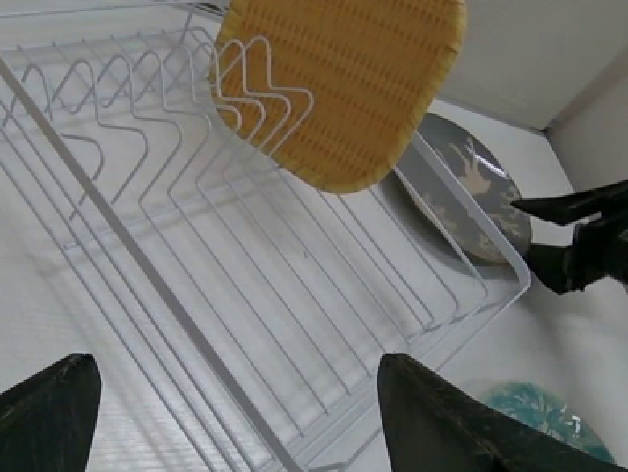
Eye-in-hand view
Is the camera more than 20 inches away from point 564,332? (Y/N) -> Y
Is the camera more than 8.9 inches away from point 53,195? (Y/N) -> Y
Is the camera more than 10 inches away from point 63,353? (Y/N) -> Y
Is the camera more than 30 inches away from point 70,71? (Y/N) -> N
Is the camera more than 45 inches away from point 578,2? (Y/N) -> N
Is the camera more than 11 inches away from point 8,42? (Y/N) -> Y
